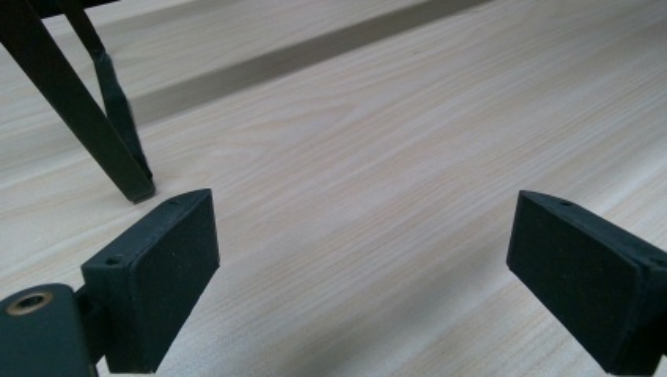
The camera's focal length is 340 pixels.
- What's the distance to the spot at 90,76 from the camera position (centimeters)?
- It's roughly 25.4cm from the lens.
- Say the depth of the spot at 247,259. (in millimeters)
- 146mm from the camera.
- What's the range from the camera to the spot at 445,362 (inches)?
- About 4.5in.
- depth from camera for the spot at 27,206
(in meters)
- Looks like 0.172m.
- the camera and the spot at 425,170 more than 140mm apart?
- yes
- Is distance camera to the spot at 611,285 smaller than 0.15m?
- yes
